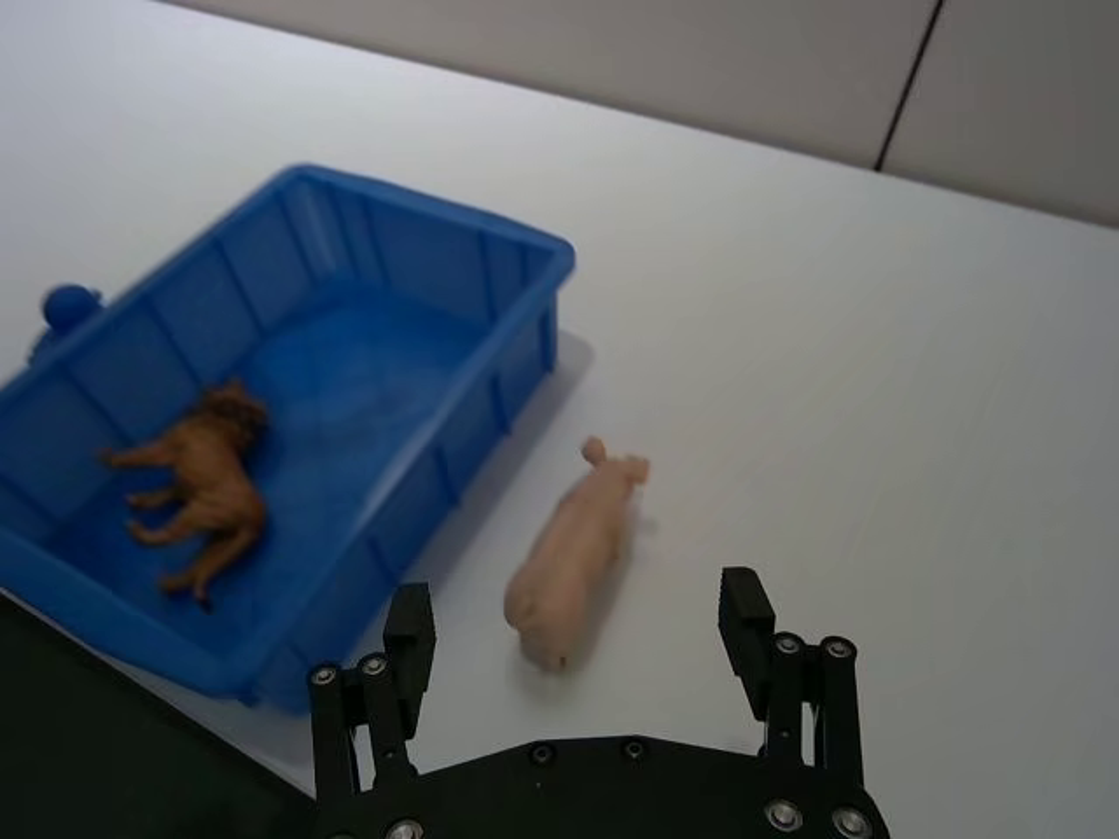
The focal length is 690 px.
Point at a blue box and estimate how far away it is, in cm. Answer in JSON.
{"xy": [378, 310], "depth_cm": 40.6}
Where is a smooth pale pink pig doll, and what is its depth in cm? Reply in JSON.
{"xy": [577, 549], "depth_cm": 26.1}
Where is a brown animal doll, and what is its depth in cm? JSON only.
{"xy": [203, 446], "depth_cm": 31.6}
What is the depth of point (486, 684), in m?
0.277
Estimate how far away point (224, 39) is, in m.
0.636
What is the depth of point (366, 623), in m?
0.288
